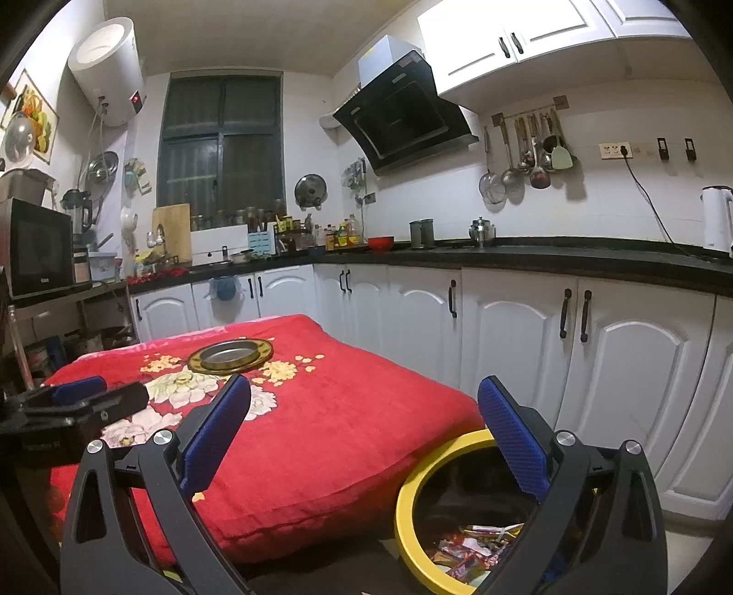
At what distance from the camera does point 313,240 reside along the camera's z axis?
233.1 centimetres

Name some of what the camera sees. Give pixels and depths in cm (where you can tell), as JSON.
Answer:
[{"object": "yellow-rimmed bin", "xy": [408, 494], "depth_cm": 26.0}, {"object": "white cabinets", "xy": [619, 366]}, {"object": "trash", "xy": [477, 545]}]

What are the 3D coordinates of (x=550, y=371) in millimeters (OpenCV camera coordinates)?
(507, 193, 630)

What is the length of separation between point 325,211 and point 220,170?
3.443ft

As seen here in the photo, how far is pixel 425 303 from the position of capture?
1038mm

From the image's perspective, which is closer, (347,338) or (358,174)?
(347,338)

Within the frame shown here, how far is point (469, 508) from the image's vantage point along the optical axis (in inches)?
13.77

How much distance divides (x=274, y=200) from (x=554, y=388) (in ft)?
7.78

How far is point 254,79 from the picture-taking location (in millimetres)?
1991

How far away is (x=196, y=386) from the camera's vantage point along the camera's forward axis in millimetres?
414

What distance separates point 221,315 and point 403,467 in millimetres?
1613

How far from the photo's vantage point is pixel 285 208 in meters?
2.29

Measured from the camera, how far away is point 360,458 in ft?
0.89

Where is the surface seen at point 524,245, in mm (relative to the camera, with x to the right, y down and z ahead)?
(756, -264, 1164)

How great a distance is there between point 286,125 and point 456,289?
2299 mm

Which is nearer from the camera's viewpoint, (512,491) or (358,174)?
(512,491)

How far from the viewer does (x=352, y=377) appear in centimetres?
45.8

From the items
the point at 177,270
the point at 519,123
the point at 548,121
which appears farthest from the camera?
the point at 177,270
